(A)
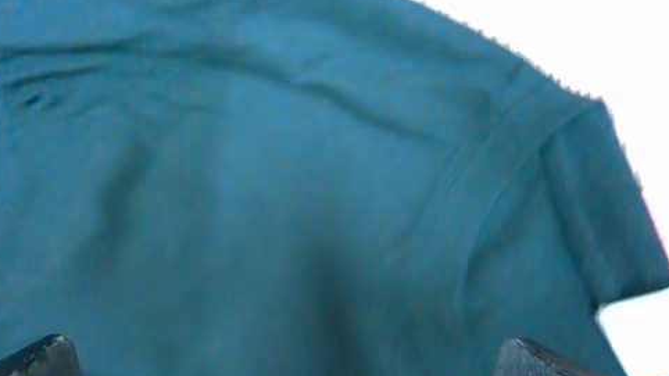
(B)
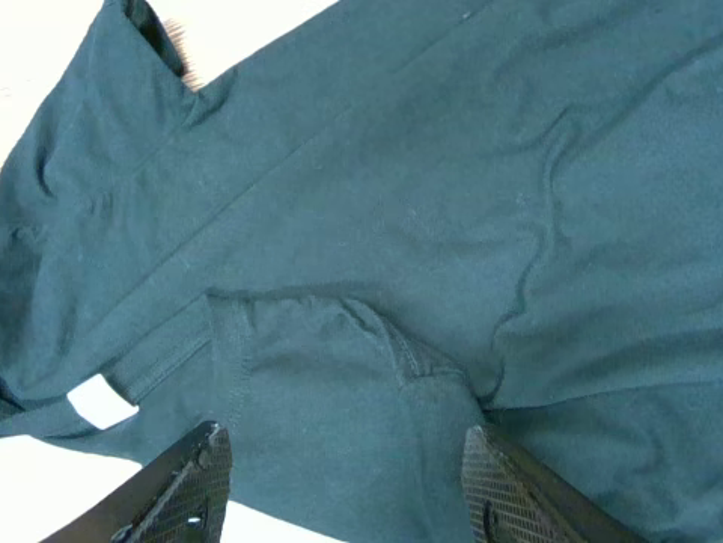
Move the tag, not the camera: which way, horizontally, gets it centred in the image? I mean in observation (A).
left
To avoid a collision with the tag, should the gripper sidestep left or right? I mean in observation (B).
right
